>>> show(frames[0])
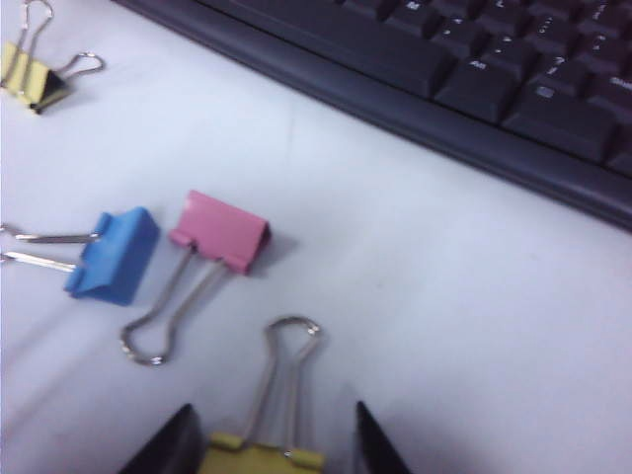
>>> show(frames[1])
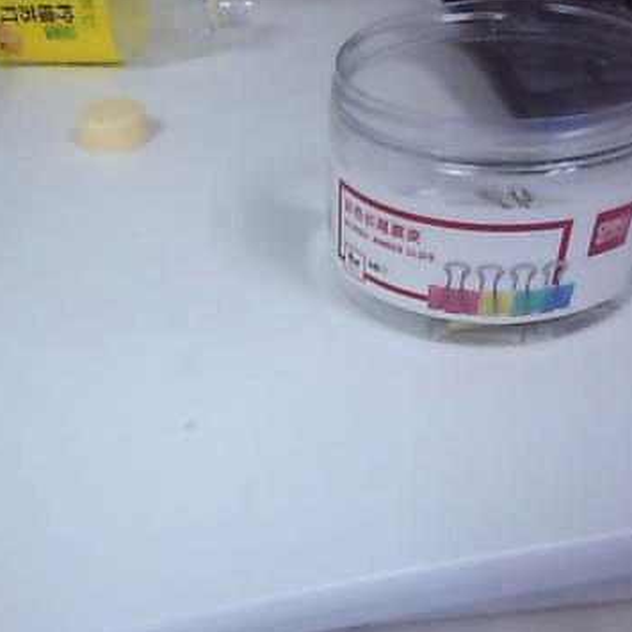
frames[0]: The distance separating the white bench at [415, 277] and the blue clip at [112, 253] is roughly 8.5 centimetres.
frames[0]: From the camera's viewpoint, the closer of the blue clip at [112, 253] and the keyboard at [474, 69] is the blue clip.
